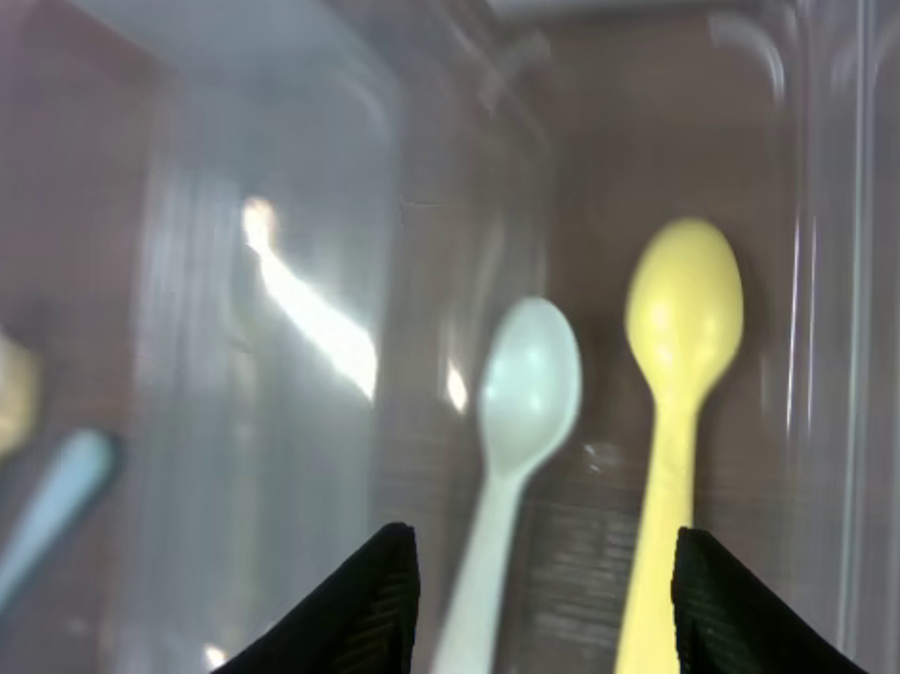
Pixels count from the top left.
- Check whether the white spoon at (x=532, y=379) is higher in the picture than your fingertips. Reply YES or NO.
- YES.
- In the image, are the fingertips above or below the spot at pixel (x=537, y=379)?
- The fingertips appear below the spot at pixel (x=537, y=379) in the image.
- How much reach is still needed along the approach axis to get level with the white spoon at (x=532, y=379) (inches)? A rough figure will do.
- Approximately 4 inches.
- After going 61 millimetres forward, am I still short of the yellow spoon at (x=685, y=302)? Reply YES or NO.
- YES
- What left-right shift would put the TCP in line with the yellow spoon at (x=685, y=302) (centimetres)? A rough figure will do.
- For the yellow spoon at (x=685, y=302): 4 centimetres right.
